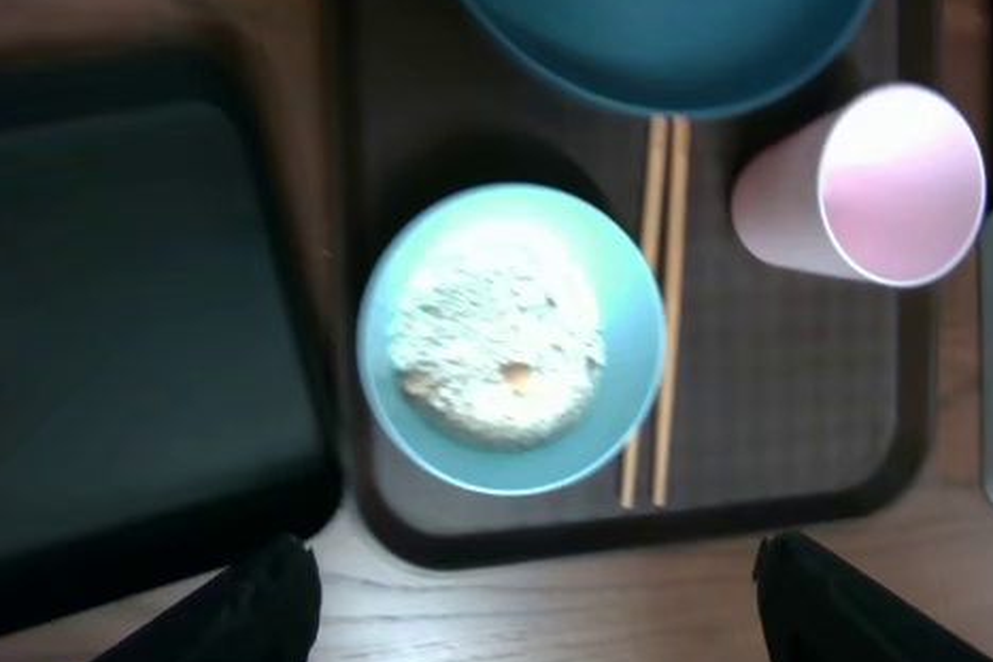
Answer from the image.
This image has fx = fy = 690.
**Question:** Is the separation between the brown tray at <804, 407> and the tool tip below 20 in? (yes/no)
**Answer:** Yes.

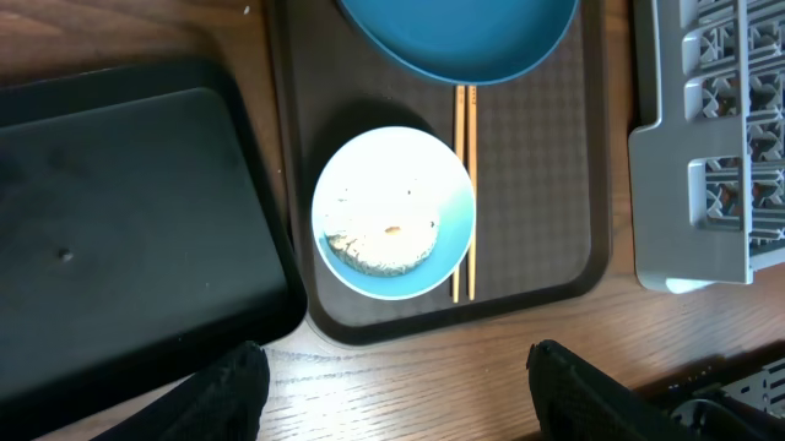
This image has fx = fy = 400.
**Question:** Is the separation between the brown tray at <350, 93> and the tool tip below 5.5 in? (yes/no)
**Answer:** No.

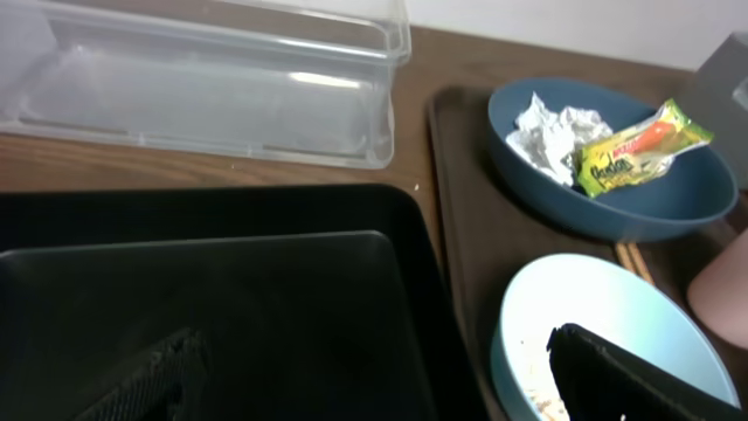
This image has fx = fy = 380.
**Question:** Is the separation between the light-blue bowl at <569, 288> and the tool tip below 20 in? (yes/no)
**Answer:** Yes.

